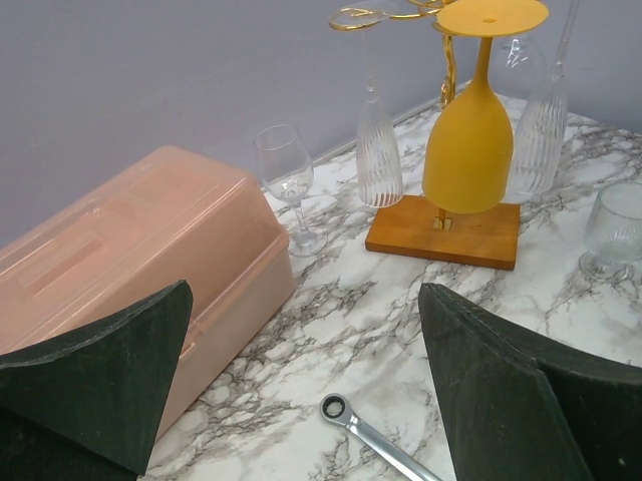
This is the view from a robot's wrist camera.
need to line the fingers up with the box at <182, 215>, which way, left or right?
left
how far forward along the gripper's axis is the box at <182, 215> relative to the finger tips
A rough figure will do.
21 centimeters
